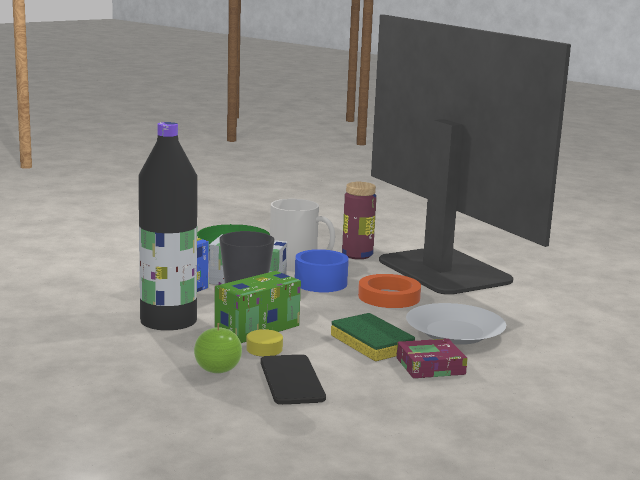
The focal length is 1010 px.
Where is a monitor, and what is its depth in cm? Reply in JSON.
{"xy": [467, 138], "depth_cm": 175.5}
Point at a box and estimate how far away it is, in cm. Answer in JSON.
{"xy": [258, 304], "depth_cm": 150.7}
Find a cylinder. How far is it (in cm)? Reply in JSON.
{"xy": [264, 342], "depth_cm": 145.4}
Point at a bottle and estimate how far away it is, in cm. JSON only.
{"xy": [168, 235], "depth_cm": 149.6}
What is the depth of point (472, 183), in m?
1.757
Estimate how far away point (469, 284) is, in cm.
177.0
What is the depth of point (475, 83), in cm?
171.9
